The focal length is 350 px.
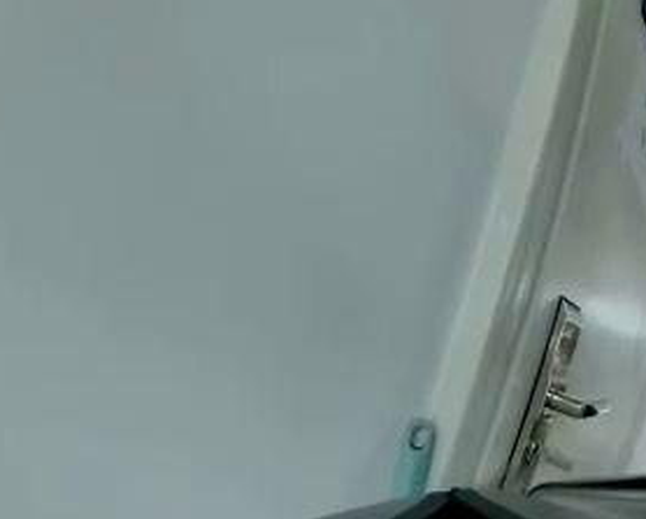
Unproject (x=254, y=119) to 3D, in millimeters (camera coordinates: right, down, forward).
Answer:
(-37, -71, 187)

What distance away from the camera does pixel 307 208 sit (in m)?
0.205

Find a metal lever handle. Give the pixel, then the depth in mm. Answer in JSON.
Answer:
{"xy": [561, 403], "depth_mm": 327}

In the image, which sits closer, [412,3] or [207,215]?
[207,215]

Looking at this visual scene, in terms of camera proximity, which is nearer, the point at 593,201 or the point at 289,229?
the point at 289,229

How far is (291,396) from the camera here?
20.9cm

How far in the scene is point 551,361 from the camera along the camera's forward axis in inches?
13.47

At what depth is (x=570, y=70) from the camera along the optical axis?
267 mm

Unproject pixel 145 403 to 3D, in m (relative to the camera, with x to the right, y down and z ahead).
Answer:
(-0.092, 0.067, 0.171)

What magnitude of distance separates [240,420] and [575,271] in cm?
41.6

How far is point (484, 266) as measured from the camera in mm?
267

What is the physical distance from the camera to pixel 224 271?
0.187 meters

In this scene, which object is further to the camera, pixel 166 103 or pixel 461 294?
pixel 461 294

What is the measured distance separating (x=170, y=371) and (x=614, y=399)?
2.808 ft

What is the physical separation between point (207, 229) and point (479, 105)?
222 mm

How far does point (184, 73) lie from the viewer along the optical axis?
0.552ft

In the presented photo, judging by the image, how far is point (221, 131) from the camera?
18.0cm

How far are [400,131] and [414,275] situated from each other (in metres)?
0.100
